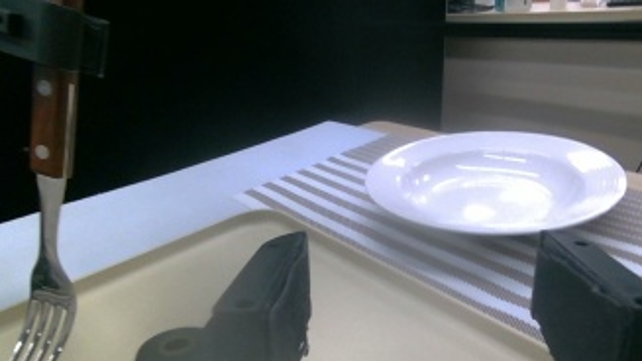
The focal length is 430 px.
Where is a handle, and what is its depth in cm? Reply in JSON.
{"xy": [53, 83], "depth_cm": 16.8}
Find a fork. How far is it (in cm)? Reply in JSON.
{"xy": [50, 309], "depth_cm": 21.2}
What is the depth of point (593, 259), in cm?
8.4
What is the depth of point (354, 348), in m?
0.24
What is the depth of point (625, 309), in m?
0.07
